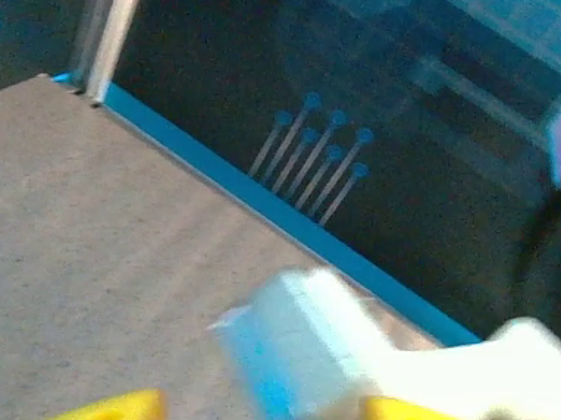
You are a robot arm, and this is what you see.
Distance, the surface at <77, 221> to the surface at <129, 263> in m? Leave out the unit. 0.067
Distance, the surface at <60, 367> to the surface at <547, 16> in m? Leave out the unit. 0.530
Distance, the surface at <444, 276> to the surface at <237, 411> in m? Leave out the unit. 0.341
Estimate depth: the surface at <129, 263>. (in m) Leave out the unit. 0.533
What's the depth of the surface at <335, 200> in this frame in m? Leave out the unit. 0.714
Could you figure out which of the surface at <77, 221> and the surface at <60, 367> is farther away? surface at <77, 221>
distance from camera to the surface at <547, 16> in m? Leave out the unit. 0.549
